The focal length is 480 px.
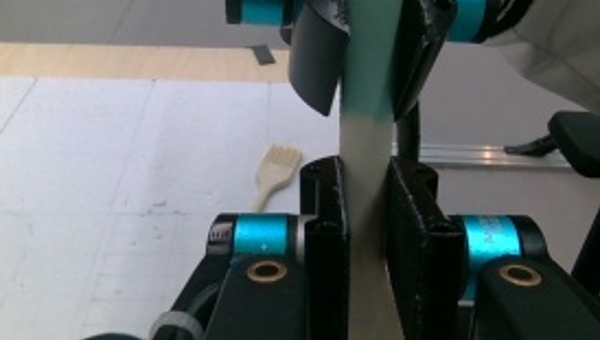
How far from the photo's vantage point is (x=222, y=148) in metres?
0.453

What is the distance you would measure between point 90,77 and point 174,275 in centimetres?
30.0

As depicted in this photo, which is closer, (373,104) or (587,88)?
(373,104)

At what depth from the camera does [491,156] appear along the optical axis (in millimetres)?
1371

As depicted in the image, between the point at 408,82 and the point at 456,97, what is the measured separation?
1.595m

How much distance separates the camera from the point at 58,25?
6.016 ft

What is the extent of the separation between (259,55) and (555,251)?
0.946m

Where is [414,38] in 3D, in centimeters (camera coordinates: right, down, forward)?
(2.4, -2.7, 9.7)

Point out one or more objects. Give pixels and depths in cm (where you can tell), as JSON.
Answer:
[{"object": "handle", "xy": [368, 12]}, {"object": "pale blade", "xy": [364, 143], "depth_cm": 9.7}]

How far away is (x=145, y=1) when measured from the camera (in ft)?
6.589

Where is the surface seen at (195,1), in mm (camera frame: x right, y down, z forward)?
(-438, -714, 2034)

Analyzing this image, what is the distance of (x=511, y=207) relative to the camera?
49.09 inches

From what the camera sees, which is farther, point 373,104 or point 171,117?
point 171,117

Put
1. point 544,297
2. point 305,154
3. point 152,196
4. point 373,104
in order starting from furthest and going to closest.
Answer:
point 305,154, point 152,196, point 373,104, point 544,297

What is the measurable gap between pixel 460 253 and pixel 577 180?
4.841ft

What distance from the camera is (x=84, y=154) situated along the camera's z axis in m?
0.437

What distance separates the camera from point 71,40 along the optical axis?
5.770 ft

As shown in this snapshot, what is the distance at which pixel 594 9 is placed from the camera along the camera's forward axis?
26.6cm
